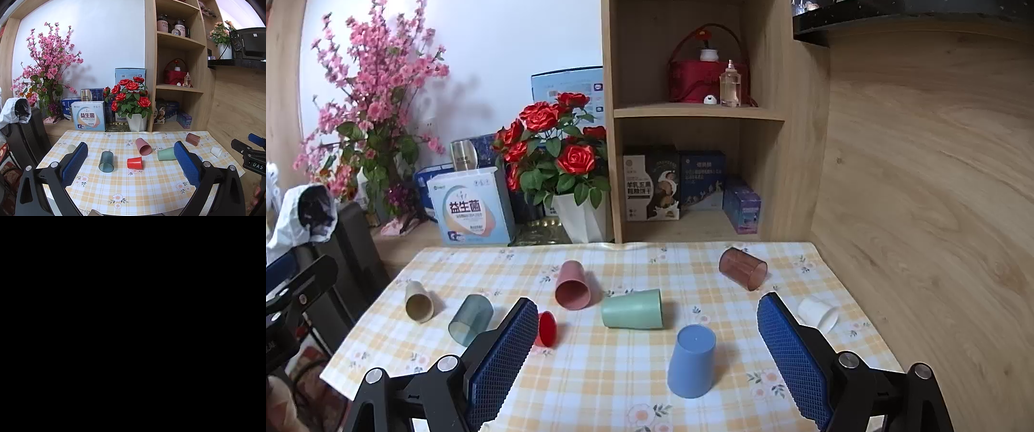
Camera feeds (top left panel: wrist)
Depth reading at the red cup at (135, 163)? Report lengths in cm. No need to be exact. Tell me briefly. About 43 centimeters from the camera.
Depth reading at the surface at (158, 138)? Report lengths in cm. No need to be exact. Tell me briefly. About 71 centimeters from the camera.
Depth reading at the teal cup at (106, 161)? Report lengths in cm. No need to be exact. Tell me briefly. About 41 centimeters from the camera.
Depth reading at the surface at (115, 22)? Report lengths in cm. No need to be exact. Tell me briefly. About 80 centimeters from the camera.
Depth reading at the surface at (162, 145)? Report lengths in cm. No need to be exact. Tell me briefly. About 63 centimeters from the camera.
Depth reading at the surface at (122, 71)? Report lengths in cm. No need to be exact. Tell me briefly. About 90 centimeters from the camera.
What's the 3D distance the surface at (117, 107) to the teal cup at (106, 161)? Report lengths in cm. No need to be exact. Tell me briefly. Straight line: 36 centimeters.
